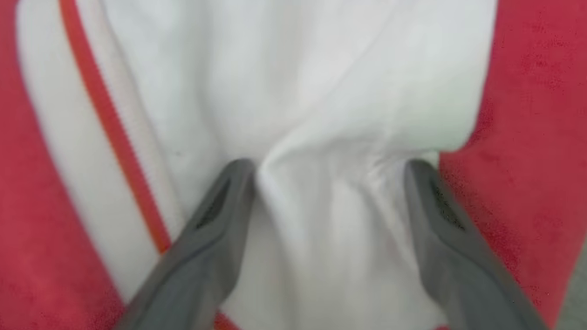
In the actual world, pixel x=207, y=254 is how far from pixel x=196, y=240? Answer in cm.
0.4 centimetres

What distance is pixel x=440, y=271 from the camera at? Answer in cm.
8.0 centimetres

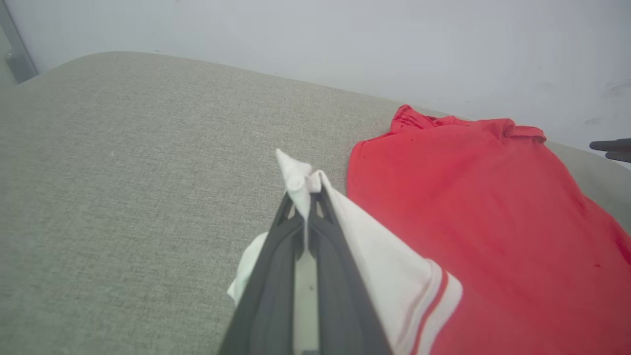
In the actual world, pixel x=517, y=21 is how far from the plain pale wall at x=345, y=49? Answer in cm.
35.5 centimetres

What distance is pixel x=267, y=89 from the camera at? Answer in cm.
33.9 centimetres

